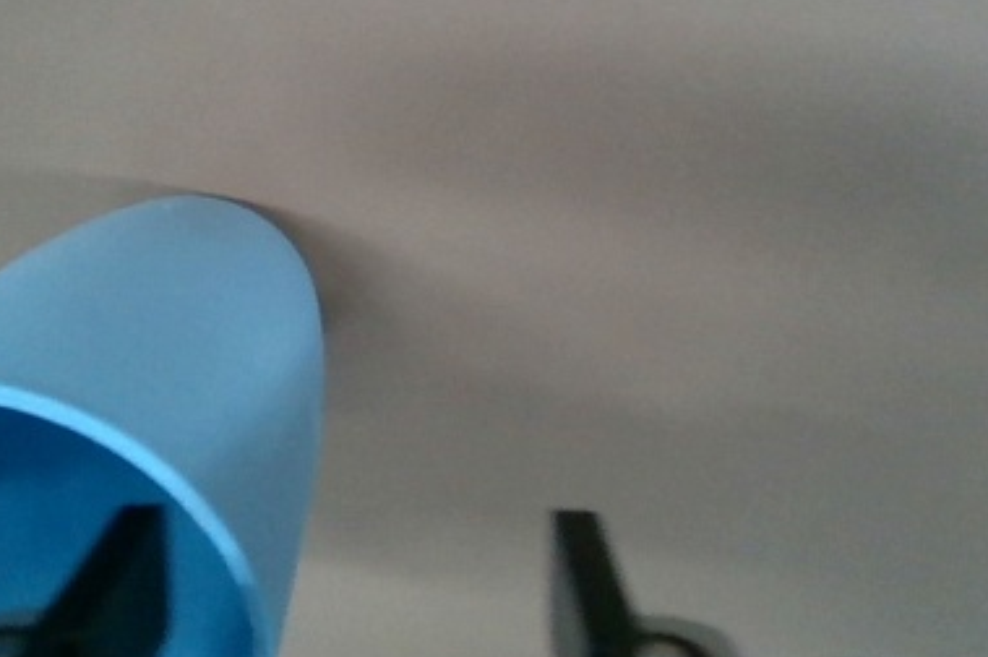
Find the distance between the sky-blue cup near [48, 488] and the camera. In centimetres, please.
The distance from the camera to the sky-blue cup near [48, 488] is 19.5 cm.
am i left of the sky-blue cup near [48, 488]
no
